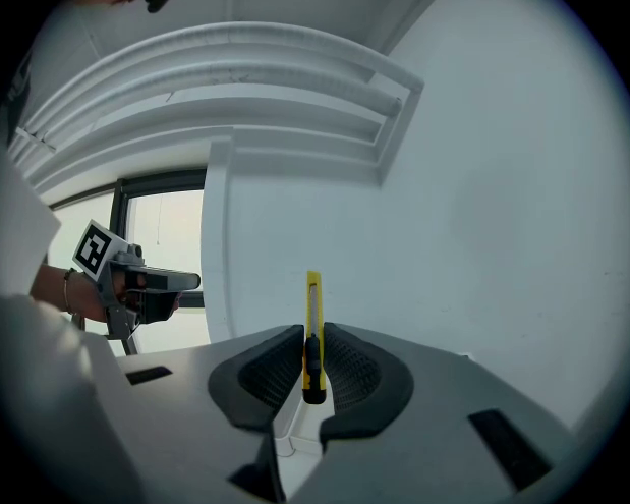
Find which of point x=427, y=176 and the yellow utility knife at x=315, y=300 lies farther from the camera.
Depth comparison of point x=427, y=176 and the yellow utility knife at x=315, y=300: the farther is point x=427, y=176.
Between the yellow utility knife at x=315, y=300 and point x=416, y=214, what's the distance? Round it.
The distance separating the yellow utility knife at x=315, y=300 and point x=416, y=214 is roughly 78 cm.
For point x=416, y=214 and point x=370, y=131, which is farther from the camera?
Of point x=416, y=214 and point x=370, y=131, the one with the larger depth is point x=370, y=131.
Looking at this photo, what's the depth of point x=352, y=164? Round it.
The camera's distance to point x=352, y=164 comes out to 89 cm.
Please verify whether the lens is less than 64 cm from point x=384, y=200. Yes or no?
no
Give the depth of point x=322, y=132 relative to the camera. Round it.
Along the camera's viewing axis, point x=322, y=132 is 84 cm out.
Camera-to-point x=204, y=316 range? Round it.
Point x=204, y=316 lies at roughly 88 cm from the camera.
